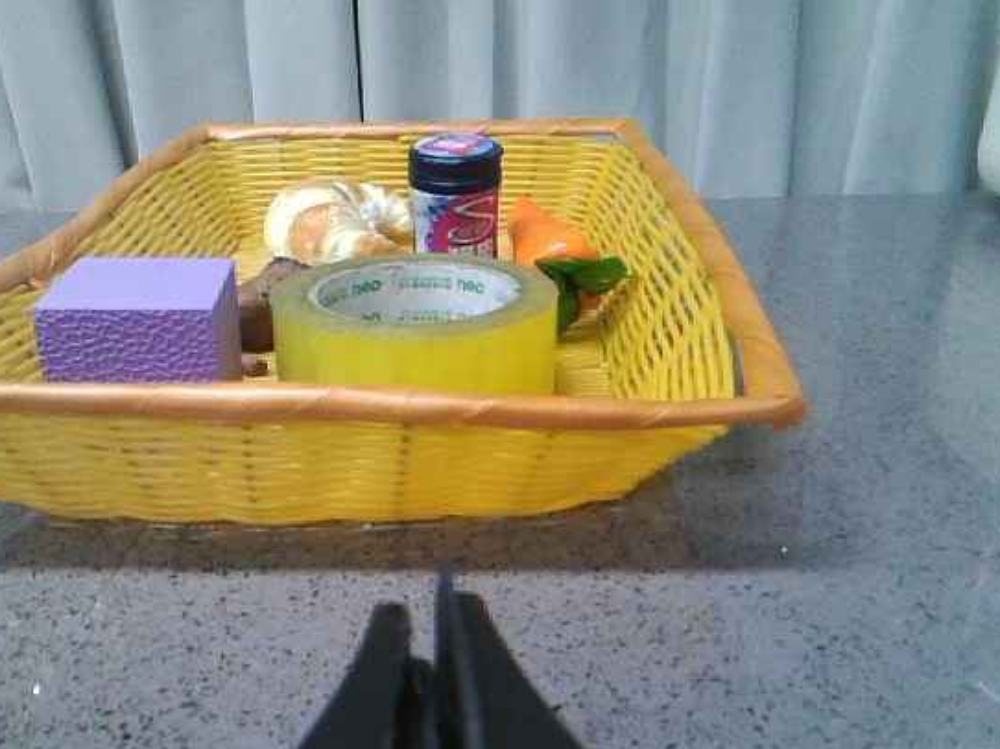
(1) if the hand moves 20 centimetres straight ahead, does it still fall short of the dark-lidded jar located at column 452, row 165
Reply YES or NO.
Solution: YES
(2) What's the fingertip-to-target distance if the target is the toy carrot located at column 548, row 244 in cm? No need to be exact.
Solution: About 37 centimetres from the toy carrot located at column 548, row 244.
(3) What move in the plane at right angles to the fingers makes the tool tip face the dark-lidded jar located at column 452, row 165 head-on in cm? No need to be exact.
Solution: Roughly 1 centimetre to the right and 3 centimetres up.
